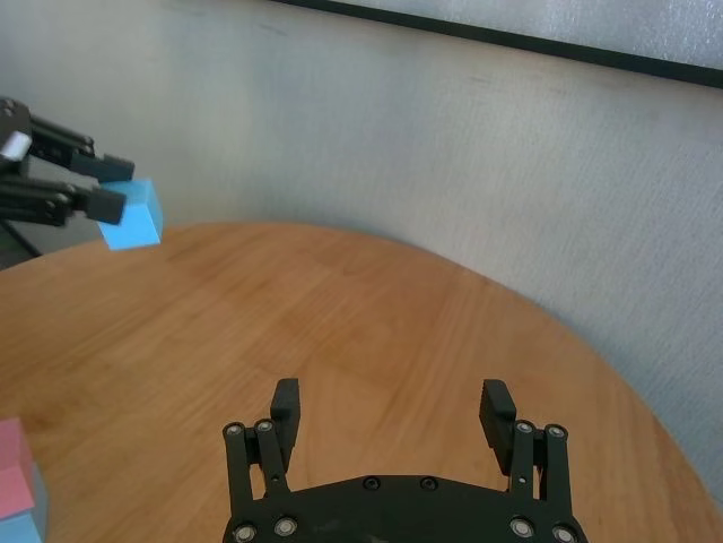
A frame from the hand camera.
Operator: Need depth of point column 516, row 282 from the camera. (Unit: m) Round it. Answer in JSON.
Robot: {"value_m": 0.50}
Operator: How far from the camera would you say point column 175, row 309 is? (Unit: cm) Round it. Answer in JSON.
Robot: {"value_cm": 39}
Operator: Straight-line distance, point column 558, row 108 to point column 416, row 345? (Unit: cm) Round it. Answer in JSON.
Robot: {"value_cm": 26}
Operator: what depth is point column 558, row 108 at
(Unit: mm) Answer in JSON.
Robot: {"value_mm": 416}
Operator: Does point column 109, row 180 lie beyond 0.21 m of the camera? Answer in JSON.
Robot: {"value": true}
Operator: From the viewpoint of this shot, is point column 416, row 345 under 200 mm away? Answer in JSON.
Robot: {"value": false}
